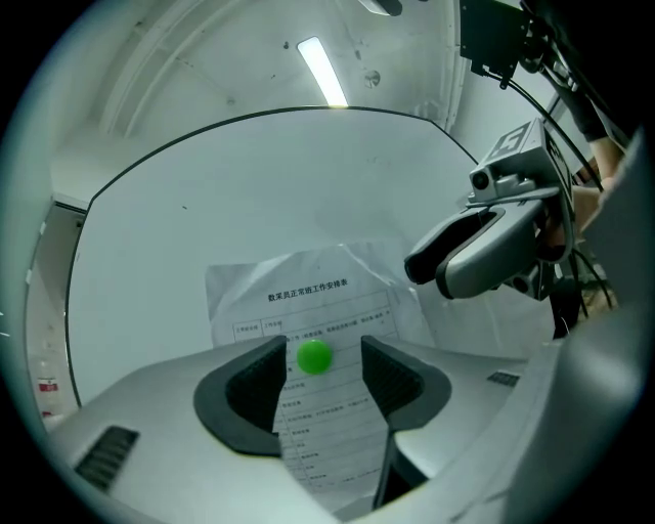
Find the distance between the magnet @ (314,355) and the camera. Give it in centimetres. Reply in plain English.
The magnet @ (314,355) is at a depth of 12 cm.
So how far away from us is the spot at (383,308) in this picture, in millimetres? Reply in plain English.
The range from the camera to the spot at (383,308) is 147 mm.
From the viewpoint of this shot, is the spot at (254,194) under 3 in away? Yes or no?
No.
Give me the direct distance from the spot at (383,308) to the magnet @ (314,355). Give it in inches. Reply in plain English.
As the crow flies, the spot at (383,308) to the magnet @ (314,355) is 3 in.
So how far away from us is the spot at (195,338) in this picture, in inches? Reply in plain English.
The estimated depth of the spot at (195,338) from the camera is 5 in.
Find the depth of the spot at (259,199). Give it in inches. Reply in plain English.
The spot at (259,199) sits 7 in from the camera.
